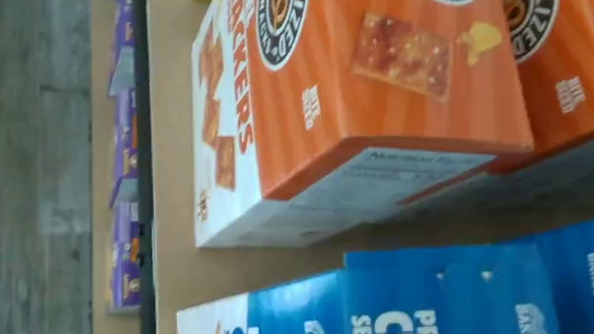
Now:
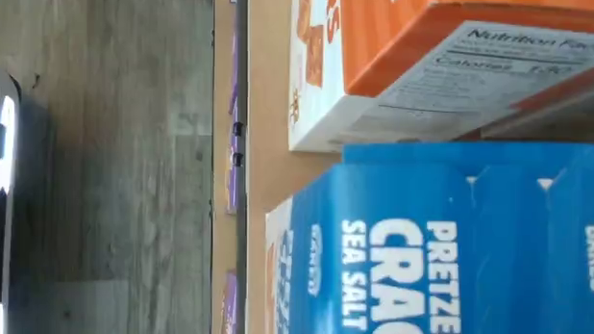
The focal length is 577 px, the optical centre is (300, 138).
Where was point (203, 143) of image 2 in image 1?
[80, 241]
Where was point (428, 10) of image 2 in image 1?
[342, 141]
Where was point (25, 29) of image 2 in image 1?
out of view
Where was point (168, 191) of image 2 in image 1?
[41, 295]
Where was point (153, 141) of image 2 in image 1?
[23, 241]
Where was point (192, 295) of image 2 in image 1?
out of view
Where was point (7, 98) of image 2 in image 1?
out of view
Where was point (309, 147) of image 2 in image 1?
[219, 244]
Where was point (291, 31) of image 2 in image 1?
[194, 135]
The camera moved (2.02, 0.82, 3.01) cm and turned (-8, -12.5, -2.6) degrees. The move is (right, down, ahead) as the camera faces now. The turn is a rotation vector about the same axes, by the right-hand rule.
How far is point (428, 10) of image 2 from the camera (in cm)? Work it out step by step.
Match in image 1: (342, 141)
Lens distortion: small
Without the rotation = (342, 141) rotated by (8, 12.5, 2.6) degrees = (476, 63)
Disparity in y = 63 − 10 = 53 px
Pixels from centre = 63 − 138 = -75 px
Depth = (focal length × move down − pixels from centre × move ahead) / disparity = (577 × 0.82 − (-75) × 3.01) / 53 = (473.14 − (-225.75)) / 53 = 698.89 / 53 = 13.2 cm
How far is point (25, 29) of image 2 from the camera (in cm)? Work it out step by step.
Match in image 1: out of view, so can't triangulate
Depth by eye ≈ 103.6 cm
